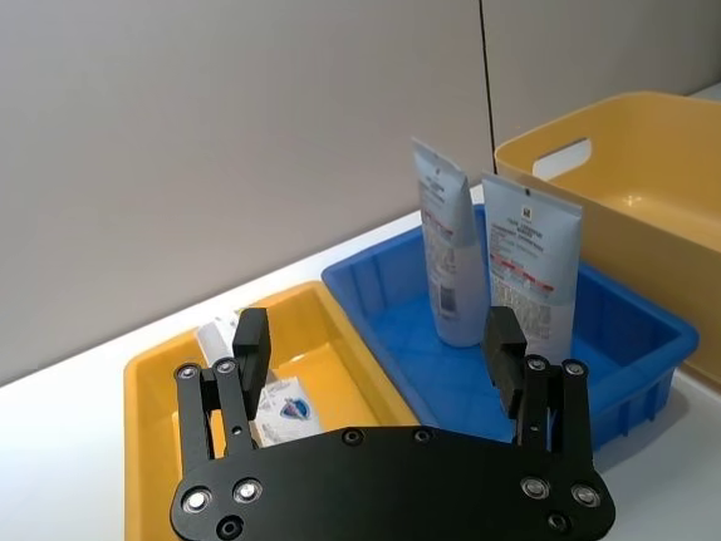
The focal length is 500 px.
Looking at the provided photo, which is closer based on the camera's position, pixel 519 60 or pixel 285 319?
pixel 285 319

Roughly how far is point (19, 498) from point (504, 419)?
1.265ft

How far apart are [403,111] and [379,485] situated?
49.6cm

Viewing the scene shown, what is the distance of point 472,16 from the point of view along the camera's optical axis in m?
0.518

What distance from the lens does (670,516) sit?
0.947ft

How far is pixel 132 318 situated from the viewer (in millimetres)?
552

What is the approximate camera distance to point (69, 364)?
517mm

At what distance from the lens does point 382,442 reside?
11.7 cm

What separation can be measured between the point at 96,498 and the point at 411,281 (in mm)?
326

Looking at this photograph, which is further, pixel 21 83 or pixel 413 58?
pixel 413 58

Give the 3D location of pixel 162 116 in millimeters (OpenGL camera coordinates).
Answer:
(-192, 150, -477)

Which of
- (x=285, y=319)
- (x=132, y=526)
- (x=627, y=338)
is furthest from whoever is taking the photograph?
(x=285, y=319)

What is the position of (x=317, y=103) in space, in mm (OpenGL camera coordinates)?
(-45, 173, -511)

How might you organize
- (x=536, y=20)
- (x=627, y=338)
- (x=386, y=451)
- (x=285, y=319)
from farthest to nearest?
(x=536, y=20), (x=285, y=319), (x=627, y=338), (x=386, y=451)

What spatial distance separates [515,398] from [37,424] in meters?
0.473

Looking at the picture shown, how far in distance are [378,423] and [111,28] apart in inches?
16.00

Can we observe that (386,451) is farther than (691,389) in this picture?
No

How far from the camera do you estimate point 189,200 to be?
526mm

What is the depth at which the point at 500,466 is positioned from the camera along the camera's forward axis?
11.3 centimetres

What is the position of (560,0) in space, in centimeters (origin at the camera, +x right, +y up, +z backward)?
(22.3, 30.1, -54.5)

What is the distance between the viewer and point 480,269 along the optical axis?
0.377 meters

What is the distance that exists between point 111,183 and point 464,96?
1.282 ft

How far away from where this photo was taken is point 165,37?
0.440 m
